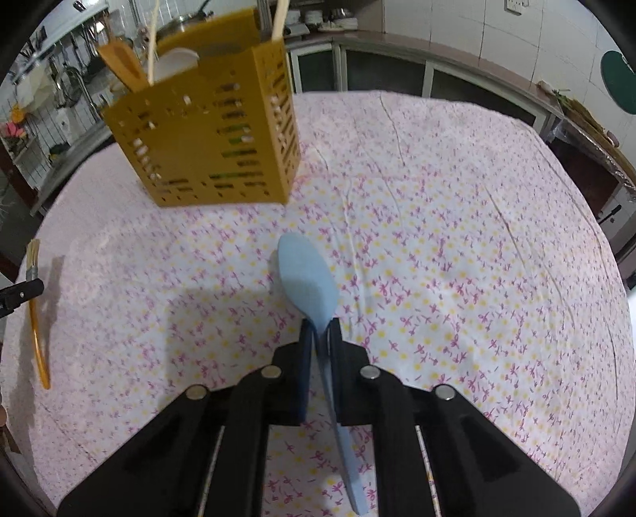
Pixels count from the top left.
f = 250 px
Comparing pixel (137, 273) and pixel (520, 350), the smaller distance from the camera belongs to pixel (520, 350).
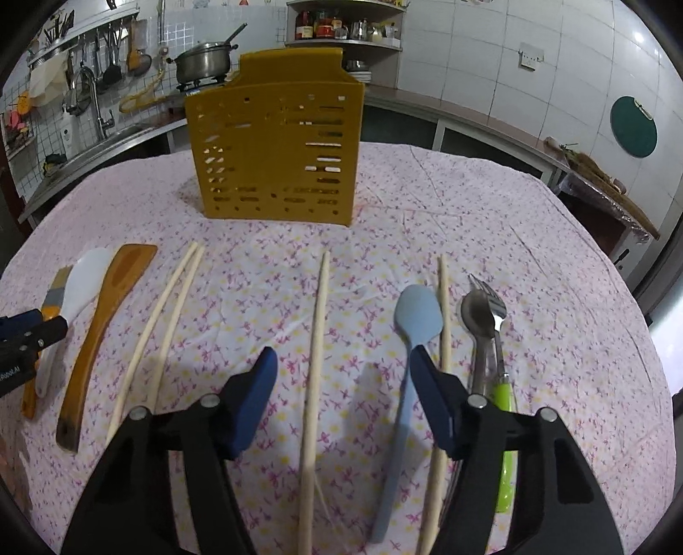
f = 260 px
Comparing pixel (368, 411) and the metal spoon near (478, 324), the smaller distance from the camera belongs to pixel (368, 411).
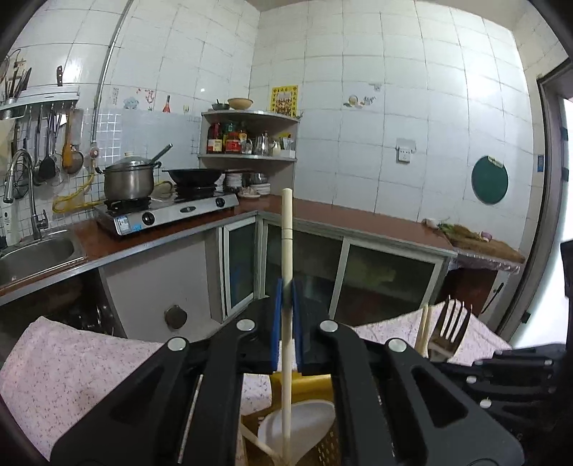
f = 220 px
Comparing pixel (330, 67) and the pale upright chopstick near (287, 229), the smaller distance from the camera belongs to the pale upright chopstick near (287, 229).
